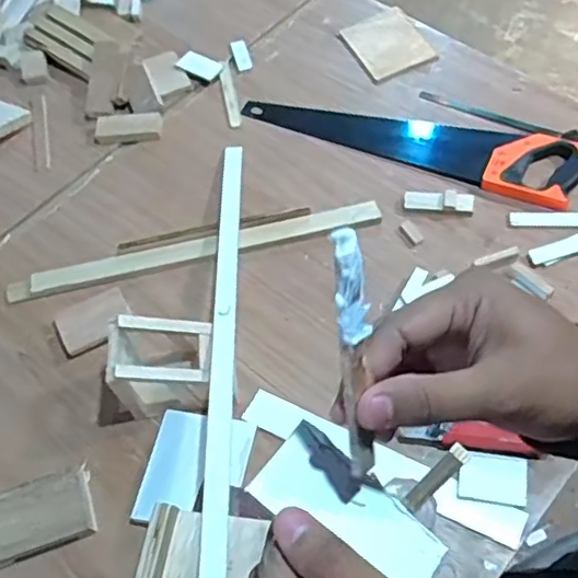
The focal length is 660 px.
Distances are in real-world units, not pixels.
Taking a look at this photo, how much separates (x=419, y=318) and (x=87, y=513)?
578mm

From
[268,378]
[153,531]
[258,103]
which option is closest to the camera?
[153,531]

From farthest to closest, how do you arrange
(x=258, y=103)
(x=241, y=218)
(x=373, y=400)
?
(x=258, y=103) > (x=241, y=218) > (x=373, y=400)

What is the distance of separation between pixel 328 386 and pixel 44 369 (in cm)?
36.0

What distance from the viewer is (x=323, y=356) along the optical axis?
2.713 feet

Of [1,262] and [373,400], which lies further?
[1,262]

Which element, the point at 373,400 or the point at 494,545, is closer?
the point at 373,400

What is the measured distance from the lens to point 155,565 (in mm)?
592

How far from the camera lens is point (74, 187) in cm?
103.2

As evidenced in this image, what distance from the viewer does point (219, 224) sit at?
923 mm

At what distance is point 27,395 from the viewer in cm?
84.2

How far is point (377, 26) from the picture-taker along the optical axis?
3.708ft

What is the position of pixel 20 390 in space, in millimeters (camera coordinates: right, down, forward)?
(-331, 128, 849)

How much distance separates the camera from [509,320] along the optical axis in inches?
10.70

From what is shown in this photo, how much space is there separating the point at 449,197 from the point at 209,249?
1.100 feet

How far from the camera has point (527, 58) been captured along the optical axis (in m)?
2.147

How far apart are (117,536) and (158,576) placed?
15.6 centimetres

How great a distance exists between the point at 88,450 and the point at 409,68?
739 mm

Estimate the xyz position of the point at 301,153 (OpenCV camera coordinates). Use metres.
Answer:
(0.022, -0.199, 1.009)

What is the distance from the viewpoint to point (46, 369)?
85.7 cm

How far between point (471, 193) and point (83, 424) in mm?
592

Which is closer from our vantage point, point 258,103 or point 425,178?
point 425,178

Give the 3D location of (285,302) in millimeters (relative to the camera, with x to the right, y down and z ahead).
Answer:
(-3, 20, 879)
